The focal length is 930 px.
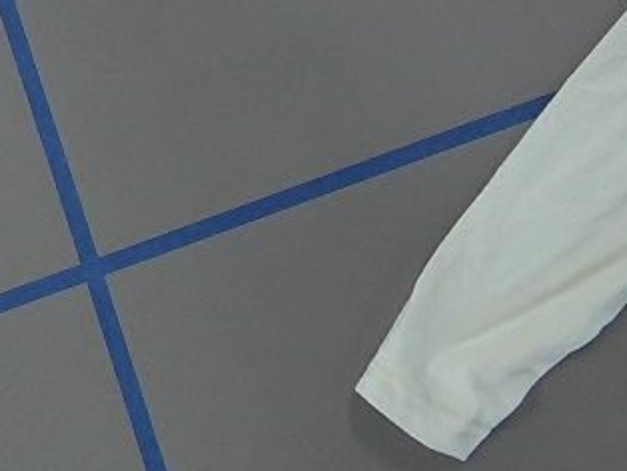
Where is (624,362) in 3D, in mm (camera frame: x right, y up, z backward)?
(157, -64, -486)

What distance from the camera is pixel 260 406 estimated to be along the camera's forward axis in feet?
1.593

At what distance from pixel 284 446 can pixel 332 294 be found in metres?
0.081

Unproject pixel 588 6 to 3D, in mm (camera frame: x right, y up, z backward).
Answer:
(148, 124, -503)

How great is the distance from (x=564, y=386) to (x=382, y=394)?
0.094 meters

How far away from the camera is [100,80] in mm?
502

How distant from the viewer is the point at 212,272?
49.2 centimetres

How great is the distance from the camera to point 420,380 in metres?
0.475

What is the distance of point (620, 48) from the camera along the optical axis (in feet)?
1.627

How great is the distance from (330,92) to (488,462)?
20.7 centimetres

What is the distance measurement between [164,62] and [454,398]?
23.3 cm

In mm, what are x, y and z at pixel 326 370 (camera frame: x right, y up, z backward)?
(6, -69, -487)

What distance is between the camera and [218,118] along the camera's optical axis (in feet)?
1.638

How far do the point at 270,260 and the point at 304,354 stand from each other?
52 mm

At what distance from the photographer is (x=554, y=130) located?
0.492 metres

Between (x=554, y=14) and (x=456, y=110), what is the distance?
2.97 inches

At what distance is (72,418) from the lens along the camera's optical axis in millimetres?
485

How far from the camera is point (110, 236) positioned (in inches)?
19.43
